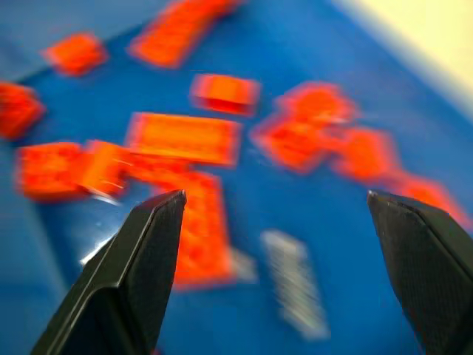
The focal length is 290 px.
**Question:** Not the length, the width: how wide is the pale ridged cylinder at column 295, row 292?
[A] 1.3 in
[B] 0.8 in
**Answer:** [B]

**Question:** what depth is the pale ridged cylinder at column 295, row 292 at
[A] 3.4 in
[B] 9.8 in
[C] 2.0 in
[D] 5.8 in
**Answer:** [D]

